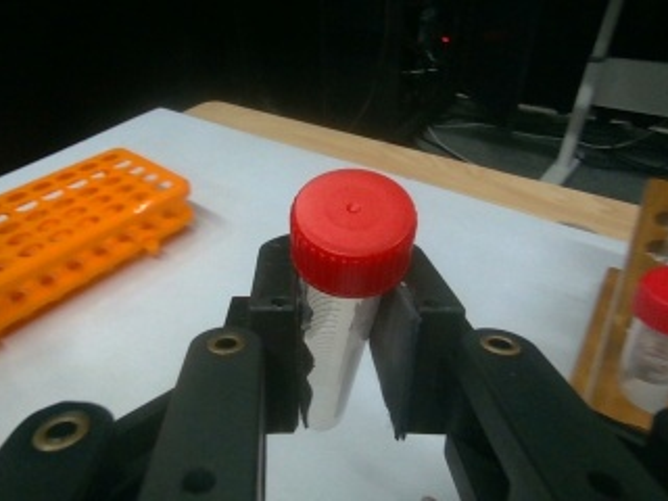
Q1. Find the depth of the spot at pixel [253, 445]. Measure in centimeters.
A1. About 5.1 cm

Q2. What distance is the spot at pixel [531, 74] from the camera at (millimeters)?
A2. About 1941 mm

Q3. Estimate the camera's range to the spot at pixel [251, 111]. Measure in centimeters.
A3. About 66.6 cm

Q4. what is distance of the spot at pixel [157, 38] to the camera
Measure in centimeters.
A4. About 121.7 cm

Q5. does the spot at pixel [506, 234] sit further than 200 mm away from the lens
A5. Yep

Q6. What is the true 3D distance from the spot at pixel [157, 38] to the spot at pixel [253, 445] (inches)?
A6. About 55.3 in

